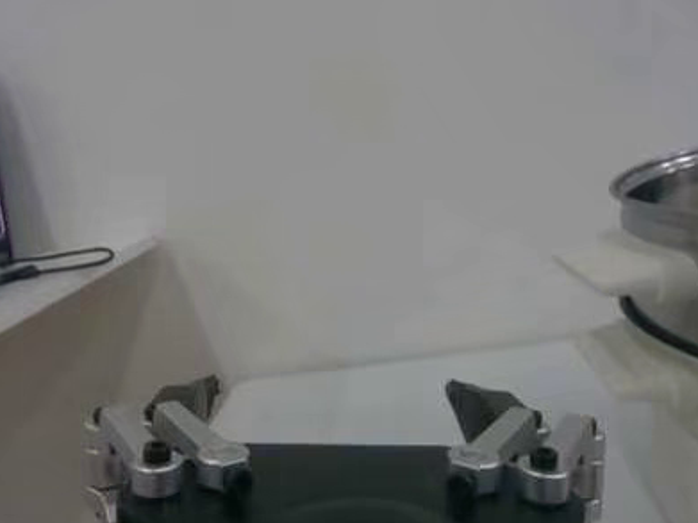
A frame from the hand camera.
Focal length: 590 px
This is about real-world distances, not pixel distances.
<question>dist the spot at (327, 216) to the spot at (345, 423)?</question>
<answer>Around 239 mm.</answer>
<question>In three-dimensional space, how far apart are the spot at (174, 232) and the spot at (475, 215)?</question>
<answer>Around 367 mm.</answer>
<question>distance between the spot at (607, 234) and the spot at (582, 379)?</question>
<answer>Around 273 mm.</answer>
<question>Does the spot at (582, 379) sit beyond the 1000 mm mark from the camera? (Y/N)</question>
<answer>N.</answer>
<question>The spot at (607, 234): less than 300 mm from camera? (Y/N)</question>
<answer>N.</answer>
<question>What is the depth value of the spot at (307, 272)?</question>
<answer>Around 714 mm.</answer>
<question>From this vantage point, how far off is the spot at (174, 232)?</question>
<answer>Around 727 mm.</answer>
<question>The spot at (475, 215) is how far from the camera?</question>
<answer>Around 673 mm.</answer>
